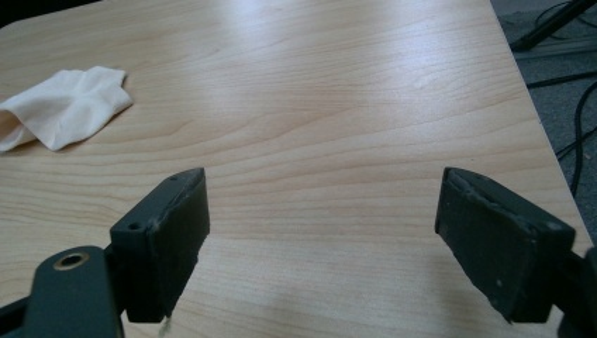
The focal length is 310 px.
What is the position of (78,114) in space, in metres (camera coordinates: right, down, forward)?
(-0.175, -0.043, 0.241)

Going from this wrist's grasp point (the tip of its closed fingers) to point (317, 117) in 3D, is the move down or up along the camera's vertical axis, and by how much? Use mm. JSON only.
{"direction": "up", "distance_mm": 36}

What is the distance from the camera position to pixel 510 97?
0.152 meters

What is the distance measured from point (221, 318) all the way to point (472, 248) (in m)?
0.092

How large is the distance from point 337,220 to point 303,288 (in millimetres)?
32

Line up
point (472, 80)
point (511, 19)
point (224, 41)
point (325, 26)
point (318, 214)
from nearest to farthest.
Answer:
1. point (318, 214)
2. point (472, 80)
3. point (325, 26)
4. point (224, 41)
5. point (511, 19)

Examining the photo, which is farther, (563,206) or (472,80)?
(472,80)

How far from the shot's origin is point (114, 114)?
247mm

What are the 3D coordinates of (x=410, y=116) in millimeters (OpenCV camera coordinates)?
(59, -28, 161)

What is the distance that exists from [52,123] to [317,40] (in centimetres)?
22.0

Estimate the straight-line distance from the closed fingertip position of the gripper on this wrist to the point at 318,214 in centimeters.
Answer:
2.8

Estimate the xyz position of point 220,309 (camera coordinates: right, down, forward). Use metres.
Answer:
(-0.031, 0.055, 0.120)

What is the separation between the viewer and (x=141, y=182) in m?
0.183

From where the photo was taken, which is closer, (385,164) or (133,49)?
(385,164)

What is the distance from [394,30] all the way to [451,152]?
12.3 cm

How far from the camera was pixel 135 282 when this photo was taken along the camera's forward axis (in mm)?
65

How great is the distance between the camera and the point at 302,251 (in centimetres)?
12.7

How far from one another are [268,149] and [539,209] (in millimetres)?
128

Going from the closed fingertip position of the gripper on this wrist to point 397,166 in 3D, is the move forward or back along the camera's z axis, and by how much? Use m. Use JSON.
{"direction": "forward", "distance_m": 0.030}

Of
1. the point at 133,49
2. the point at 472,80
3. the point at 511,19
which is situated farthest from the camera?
the point at 511,19

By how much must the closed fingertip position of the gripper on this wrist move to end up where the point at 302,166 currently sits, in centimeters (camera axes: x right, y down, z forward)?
(-0.7, -0.7, 4.5)

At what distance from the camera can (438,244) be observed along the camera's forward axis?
11.5 centimetres

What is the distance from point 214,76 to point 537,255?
0.234m

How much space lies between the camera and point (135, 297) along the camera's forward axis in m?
0.066

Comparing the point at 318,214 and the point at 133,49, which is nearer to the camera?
the point at 318,214

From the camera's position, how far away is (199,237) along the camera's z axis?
8.8 centimetres

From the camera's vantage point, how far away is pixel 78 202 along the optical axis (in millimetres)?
186
